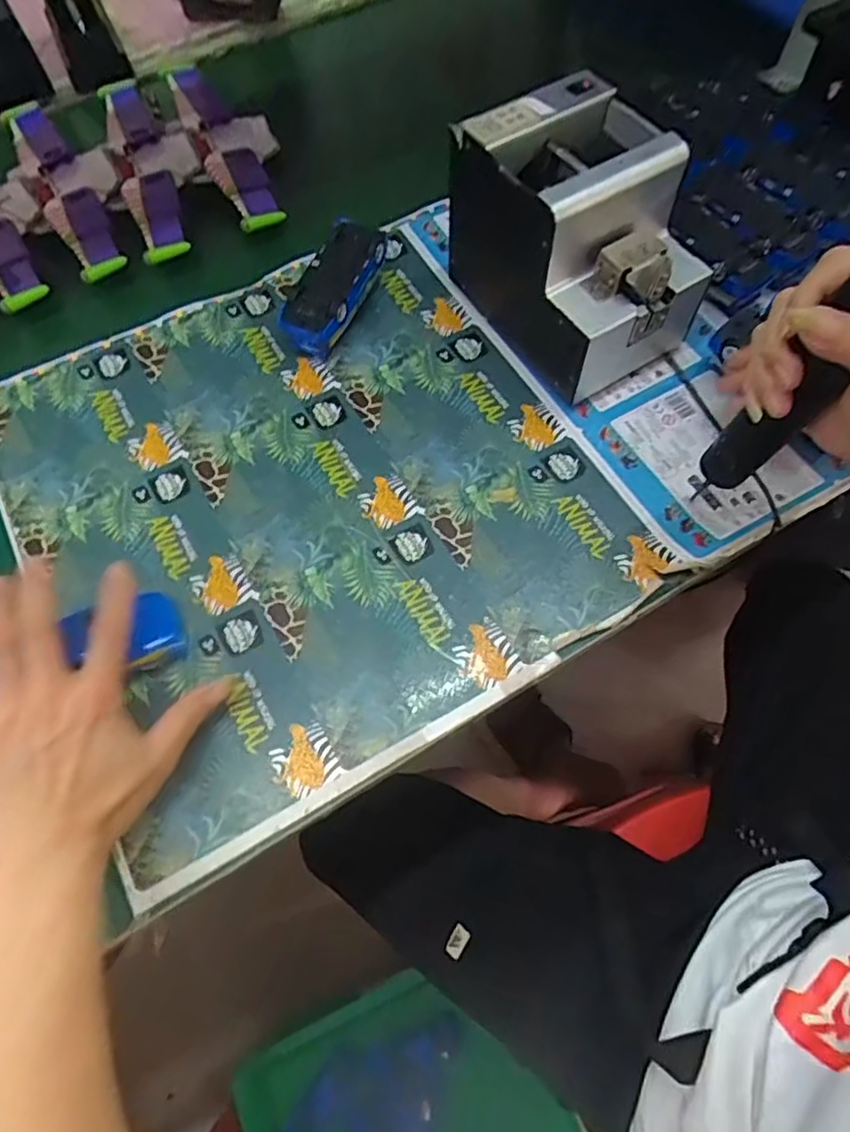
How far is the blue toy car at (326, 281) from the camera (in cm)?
55.9
